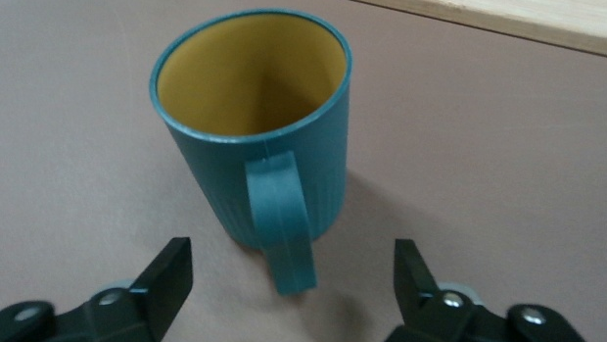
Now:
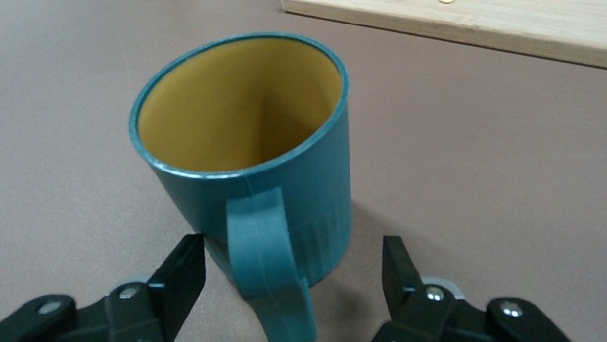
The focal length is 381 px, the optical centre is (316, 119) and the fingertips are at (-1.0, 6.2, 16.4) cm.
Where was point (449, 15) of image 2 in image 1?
out of view
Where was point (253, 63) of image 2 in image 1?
[258, 37]
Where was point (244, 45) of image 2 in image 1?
[251, 20]
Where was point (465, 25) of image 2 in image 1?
[453, 5]
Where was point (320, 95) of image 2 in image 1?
[322, 69]
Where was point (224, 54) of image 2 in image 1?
[233, 27]
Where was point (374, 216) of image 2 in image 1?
[366, 182]
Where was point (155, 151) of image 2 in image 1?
[175, 115]
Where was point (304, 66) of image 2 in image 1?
[308, 41]
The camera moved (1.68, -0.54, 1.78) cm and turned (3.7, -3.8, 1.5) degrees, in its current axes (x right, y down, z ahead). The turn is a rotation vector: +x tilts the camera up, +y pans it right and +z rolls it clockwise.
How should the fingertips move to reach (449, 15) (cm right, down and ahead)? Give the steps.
Same point in image 1: out of view, so can't triangulate
Depth ≈ 32.4 cm
Right of the camera ≈ 11.4 cm
Down from the camera ≈ -9.0 cm
From the fingertips = (right, down, depth) - fingertips = (11.4, -9.0, 32.4) - (-1.0, 6.2, 16.4) = (12.4, -15.2, 16.0) cm
Between the fingers? no
